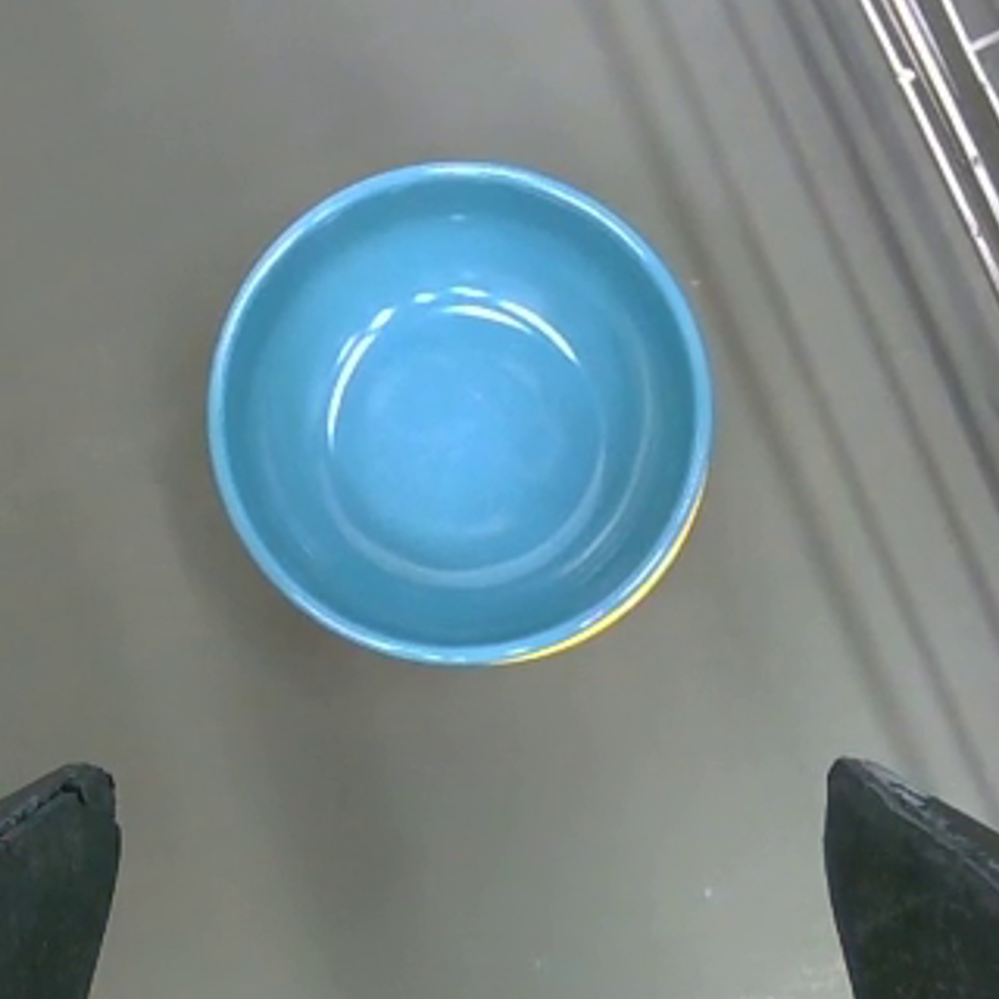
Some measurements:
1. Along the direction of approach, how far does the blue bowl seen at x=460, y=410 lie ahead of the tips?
17.2 centimetres.
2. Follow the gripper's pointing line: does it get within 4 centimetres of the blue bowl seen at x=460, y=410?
No.
